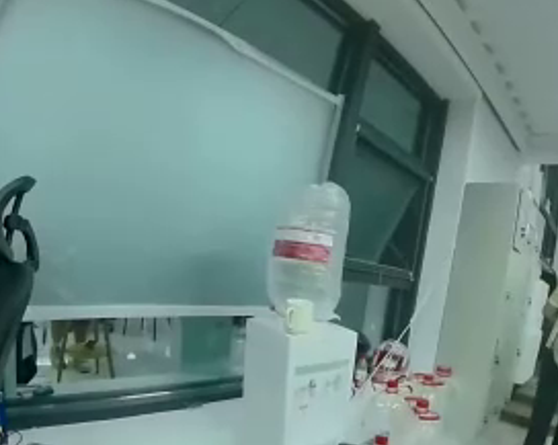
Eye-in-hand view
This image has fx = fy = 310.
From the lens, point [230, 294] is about 1.47 m away.
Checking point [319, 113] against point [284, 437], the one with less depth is point [284, 437].
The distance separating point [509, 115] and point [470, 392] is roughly 2.41 m.
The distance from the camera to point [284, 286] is 1.00 m.
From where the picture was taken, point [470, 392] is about 1.48 m away.
